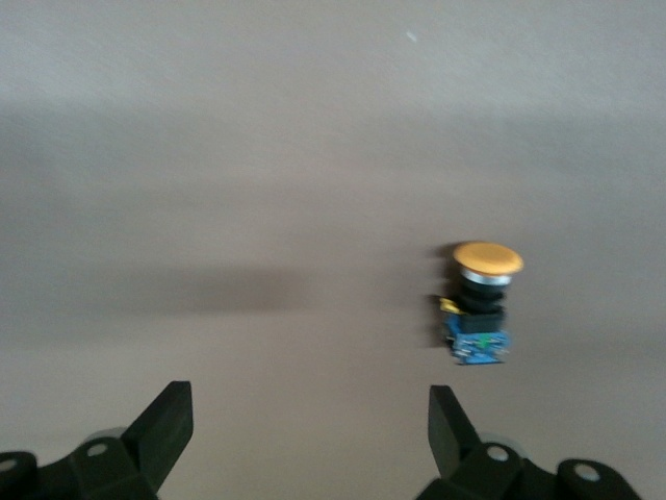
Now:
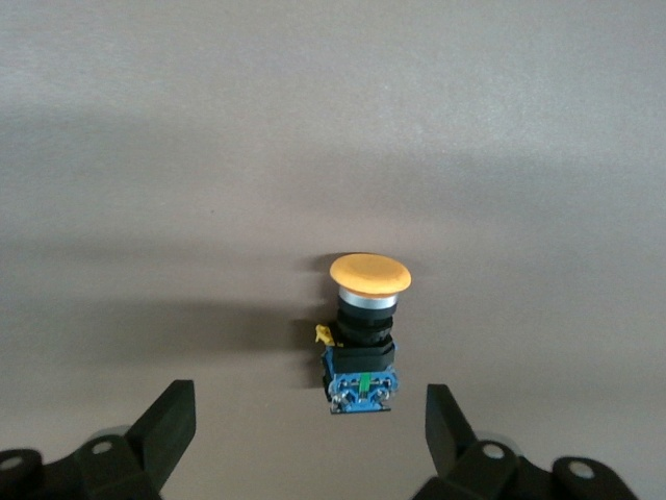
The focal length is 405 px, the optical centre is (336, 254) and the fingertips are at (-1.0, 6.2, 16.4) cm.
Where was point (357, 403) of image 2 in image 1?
[477, 357]
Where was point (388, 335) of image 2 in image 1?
[500, 305]
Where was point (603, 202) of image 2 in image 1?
out of view
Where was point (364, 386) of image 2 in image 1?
[482, 344]
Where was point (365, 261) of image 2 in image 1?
[484, 249]
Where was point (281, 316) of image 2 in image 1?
[411, 291]
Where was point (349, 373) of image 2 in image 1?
[470, 334]
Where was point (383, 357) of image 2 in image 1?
[497, 322]
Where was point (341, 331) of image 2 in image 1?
[464, 302]
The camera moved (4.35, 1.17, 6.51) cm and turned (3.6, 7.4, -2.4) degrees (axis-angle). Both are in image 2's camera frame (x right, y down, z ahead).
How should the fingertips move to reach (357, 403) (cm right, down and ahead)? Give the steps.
In image 1: (477, 357)
Lens distortion: small
Without the rotation = (477, 357) rotated by (-3.6, -7.4, 2.4) degrees = (418, 385)
Shift in x = 418 - 357 = 61 px
Pixels from centre = 418 - 336 = 82 px
Depth = (focal length * move right - pixels from centre * move ahead) / shift = (405 * 4.35 - 82 * 6.51) / 61 = (1761.75 - 533.82) / 61 = 1227.93 / 61 = 20.1 cm
Right of the camera = (x - centre x) * depth / focal length = (357 - 336) * 20.1 / 405 = 1.0 cm
Down from the camera = (y - centre y) * depth / focal length = (403 - 254) * 20.1 / 405 = 7.4 cm
Offset = (right, down, depth) - fingertips = (1.0, 7.4, 20.1) - (-1.0, 6.2, 16.4) = (2.0, 1.2, 3.7) cm
Between the fingers? no
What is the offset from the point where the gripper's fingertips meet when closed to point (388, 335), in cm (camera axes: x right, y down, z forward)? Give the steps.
In image 1: (500, 305)
Lens distortion: small
Without the rotation = (500, 305) rotated by (-3.6, -7.4, 2.4) degrees = (440, 334)
Shift in x = 440 - 388 = 52 px
Pixels from centre = 440 - 336 = 104 px
Depth = (focal length * move right - pixels from centre * move ahead) / shift = (405 * 4.35 - 104 * 6.51) / 52 = (1761.75 - 677.04) / 52 = 1084.71 / 52 = 20.9 cm
Right of the camera = (x - centre x) * depth / focal length = (388 - 336) * 20.9 / 405 = 2.7 cm
Down from the camera = (y - centre y) * depth / focal length = (335 - 254) * 20.9 / 405 = 4.2 cm
Offset = (right, down, depth) - fingertips = (2.7, 4.2, 20.9) - (-1.0, 6.2, 16.4) = (3.7, -2.0, 4.5) cm
Between the fingers? no
